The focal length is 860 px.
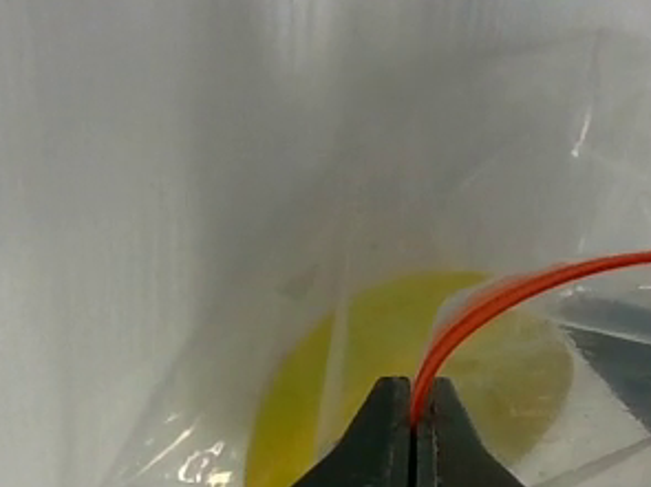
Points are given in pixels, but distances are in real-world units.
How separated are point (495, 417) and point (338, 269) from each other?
8.2 centimetres

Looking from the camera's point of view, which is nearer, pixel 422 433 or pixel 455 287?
pixel 422 433

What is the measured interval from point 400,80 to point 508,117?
4.0cm

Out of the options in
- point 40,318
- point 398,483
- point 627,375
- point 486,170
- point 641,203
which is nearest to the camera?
point 398,483

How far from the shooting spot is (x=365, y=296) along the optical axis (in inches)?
9.96

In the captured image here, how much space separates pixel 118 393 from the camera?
0.229 metres

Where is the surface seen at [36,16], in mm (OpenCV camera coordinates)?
(-61, -48, 192)

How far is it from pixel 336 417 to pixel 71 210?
0.310 ft

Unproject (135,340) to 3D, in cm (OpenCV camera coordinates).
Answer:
(-4.8, 2.5, 22.6)

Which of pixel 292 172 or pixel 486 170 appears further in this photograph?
pixel 486 170

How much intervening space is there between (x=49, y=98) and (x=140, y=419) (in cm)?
8.8

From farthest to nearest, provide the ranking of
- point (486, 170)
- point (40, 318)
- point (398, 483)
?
point (486, 170) → point (40, 318) → point (398, 483)

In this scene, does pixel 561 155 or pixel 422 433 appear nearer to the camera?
pixel 422 433

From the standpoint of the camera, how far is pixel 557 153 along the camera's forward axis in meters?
0.269

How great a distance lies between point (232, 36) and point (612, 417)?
7.74 inches

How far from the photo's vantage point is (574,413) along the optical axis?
29.9 cm

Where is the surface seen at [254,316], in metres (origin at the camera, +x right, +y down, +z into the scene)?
(-0.019, 0.020, 0.240)

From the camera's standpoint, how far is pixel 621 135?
0.913 ft

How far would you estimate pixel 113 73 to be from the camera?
20.3 cm

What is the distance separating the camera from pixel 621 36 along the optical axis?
264 mm

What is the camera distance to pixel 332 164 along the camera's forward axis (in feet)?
0.770

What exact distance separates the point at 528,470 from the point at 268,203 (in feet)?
0.470

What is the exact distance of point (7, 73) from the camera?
193 mm
